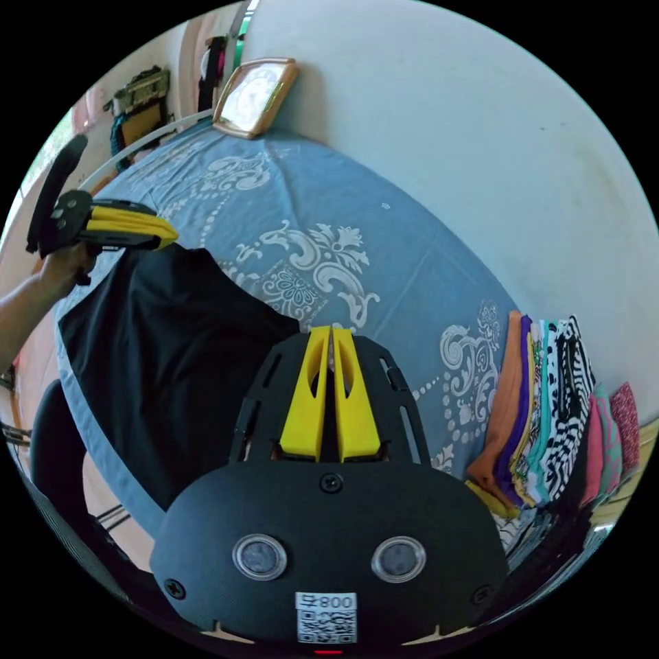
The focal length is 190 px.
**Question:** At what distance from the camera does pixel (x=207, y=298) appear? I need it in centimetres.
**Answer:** 29.0 cm

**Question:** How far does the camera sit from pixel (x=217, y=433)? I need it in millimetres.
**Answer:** 234 mm

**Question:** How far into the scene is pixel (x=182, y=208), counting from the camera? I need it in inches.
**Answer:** 13.7 in

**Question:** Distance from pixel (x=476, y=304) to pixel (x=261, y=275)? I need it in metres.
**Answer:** 0.531 m

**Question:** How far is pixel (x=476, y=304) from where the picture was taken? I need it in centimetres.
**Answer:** 43.3 cm

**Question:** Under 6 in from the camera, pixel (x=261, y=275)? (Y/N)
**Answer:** N

